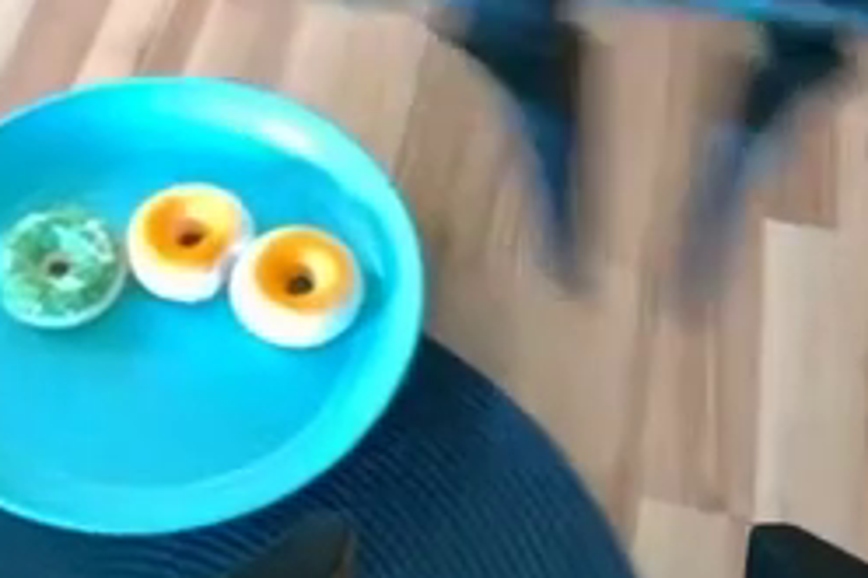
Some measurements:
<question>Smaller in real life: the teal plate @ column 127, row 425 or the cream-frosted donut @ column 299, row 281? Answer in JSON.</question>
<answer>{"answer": "cream-frosted donut"}</answer>
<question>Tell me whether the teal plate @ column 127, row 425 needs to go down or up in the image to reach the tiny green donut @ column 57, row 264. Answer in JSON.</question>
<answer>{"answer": "up"}</answer>
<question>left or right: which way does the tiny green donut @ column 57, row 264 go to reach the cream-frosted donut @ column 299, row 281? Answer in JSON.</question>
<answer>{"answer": "right"}</answer>
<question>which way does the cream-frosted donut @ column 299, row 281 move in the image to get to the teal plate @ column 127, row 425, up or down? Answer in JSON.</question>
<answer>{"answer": "down"}</answer>
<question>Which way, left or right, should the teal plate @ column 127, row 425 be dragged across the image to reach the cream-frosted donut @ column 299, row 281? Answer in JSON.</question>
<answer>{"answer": "right"}</answer>
